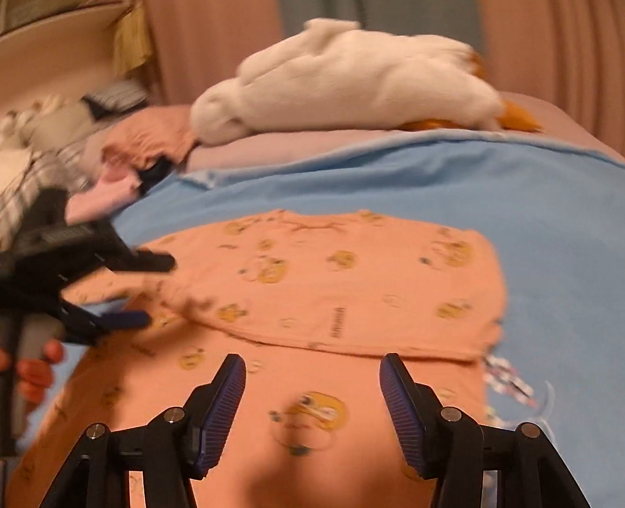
**Question:** From this vantage point, how far off is point (296, 334)?
(A) 7.8 inches
(B) 13.5 inches
**Answer:** A

**Question:** Does point (390, 100) lie beyond 7.8 inches of the camera?
(A) No
(B) Yes
**Answer:** B

**Question:** Of point (479, 336) and point (476, 135), which is a longer way from the camera?
(A) point (479, 336)
(B) point (476, 135)
**Answer:** B

**Question:** If I'm looking through this camera, how far away is point (541, 254)?
(A) 17.7 inches
(B) 4.6 inches
(C) 9.0 inches
**Answer:** C

**Question:** how far away is point (144, 76) from the camera in this shot
(A) 32.9 inches
(B) 48.9 inches
**Answer:** B

**Question:** Checking: how far is point (102, 259) from my camera right now?
(A) 5.4 inches
(B) 2.8 inches
(C) 10.3 inches
**Answer:** A

